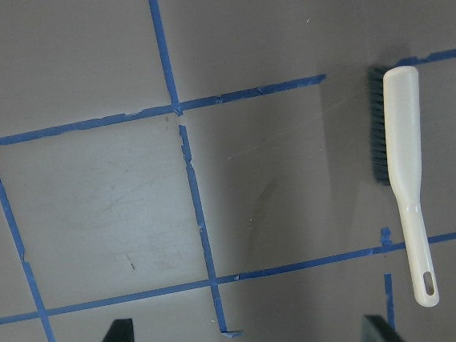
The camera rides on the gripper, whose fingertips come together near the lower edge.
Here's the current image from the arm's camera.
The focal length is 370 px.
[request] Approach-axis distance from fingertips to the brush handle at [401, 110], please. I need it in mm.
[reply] It's 269 mm.
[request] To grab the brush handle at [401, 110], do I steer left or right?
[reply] It's right for the brush handle at [401, 110].
